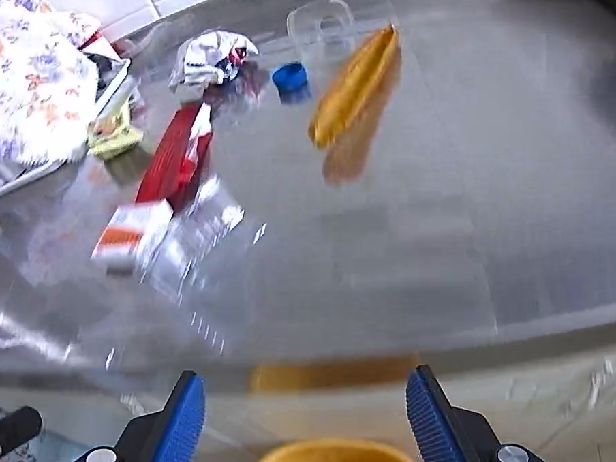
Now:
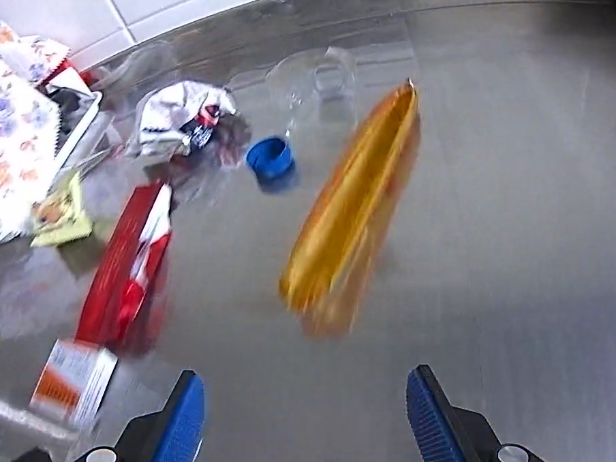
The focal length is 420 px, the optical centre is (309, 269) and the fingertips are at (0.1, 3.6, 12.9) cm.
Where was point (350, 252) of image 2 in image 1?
[355, 122]
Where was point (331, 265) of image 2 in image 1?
[344, 119]
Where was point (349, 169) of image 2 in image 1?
[350, 74]
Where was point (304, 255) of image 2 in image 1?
[324, 114]
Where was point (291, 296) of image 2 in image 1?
[316, 140]
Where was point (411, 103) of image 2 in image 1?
[393, 37]
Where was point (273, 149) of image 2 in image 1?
[292, 69]
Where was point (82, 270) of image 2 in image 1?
[127, 178]
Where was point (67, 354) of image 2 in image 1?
[128, 213]
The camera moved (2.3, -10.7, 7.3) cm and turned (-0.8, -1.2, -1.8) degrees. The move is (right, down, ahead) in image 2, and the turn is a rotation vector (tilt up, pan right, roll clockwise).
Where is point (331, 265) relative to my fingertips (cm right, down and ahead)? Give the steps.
Match in image 1: (344, 119)
Lens distortion: small
Without the rotation = (344, 119) rotated by (0.8, 1.2, 1.8) degrees = (358, 113)
Disparity in y = 113 - 265 = -152 px
Pixels from centre = 113 - 269 = -156 px
Depth = (focal length * move down - pixels from centre * move ahead) / disparity = (420 * (-10.7) - (-156) * 7.3) / (-152) = (-4494 - (-1138.8)) / (-152) = -3355.2 / (-152) = 22.1 cm
Right of the camera = (x - centre x) * depth / focal length = (331 - 309) * 22.1 / 420 = 1.2 cm
Down from the camera = (y - centre y) * depth / focal length = (265 - 269) * 22.1 / 420 = -0.2 cm
From the fingertips = (right, down, depth) - fingertips = (1.2, -0.2, 22.1) - (0.1, 3.6, 12.9) = (1.1, -3.8, 9.2) cm
Between the fingers? no
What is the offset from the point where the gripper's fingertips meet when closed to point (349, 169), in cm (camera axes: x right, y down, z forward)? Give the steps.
Match in image 1: (350, 74)
Lens distortion: too large to triangulate
Estimated depth: about 24.5 cm
Right of the camera: about 2.4 cm
Down from the camera: about -6.0 cm
From the fingertips = (right, down, depth) - fingertips = (2.4, -6.0, 24.5) - (0.1, 3.6, 12.9) = (2.3, -9.6, 11.6) cm
Between the fingers? no
